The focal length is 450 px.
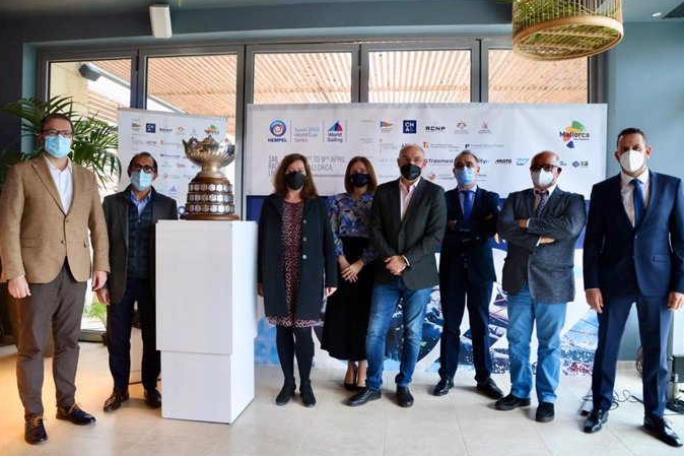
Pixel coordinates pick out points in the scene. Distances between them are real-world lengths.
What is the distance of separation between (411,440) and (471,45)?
330 centimetres

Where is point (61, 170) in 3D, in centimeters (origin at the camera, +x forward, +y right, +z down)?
(253, -157, -32)

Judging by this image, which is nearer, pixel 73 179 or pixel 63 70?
pixel 73 179

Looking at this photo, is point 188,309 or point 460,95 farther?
point 460,95

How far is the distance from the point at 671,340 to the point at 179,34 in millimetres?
4622

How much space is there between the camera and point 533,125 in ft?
12.1

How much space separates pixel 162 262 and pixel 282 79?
7.49 feet

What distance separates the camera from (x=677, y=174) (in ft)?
12.3

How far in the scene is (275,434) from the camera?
8.13 feet

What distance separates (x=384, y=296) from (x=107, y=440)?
5.73 feet

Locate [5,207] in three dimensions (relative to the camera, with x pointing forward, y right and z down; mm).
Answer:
(2354, -1747, -105)

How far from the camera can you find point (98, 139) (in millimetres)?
3867

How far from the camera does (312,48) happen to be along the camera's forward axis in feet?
13.8

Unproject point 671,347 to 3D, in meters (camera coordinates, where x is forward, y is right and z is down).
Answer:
(3.07, 2.24, 0.81)

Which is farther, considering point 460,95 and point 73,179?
point 460,95

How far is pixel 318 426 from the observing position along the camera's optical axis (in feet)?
8.48

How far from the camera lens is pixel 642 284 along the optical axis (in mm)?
2476

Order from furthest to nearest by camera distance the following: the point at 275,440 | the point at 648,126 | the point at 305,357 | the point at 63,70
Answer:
1. the point at 63,70
2. the point at 648,126
3. the point at 305,357
4. the point at 275,440

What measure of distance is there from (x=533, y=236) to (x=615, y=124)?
185 centimetres

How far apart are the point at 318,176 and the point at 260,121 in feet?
2.26

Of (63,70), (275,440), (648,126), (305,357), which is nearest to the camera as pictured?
(275,440)

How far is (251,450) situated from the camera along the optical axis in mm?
2294

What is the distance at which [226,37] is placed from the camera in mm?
4188
